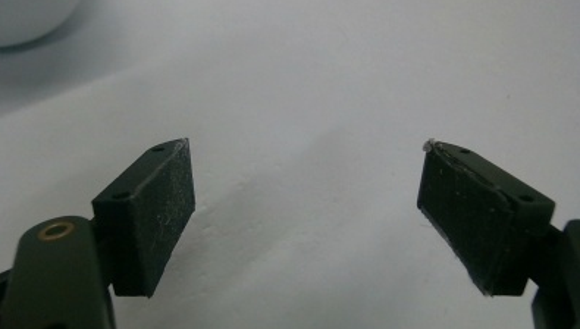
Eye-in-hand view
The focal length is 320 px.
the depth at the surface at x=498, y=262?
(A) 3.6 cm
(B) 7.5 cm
B
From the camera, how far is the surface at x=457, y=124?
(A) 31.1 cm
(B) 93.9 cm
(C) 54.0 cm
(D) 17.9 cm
D
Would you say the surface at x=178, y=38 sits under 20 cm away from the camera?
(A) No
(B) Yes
B
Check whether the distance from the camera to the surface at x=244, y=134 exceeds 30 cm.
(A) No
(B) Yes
A
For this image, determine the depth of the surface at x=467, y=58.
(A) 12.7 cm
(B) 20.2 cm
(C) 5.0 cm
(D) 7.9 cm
B
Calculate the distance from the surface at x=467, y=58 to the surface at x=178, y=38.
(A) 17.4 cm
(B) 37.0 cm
A
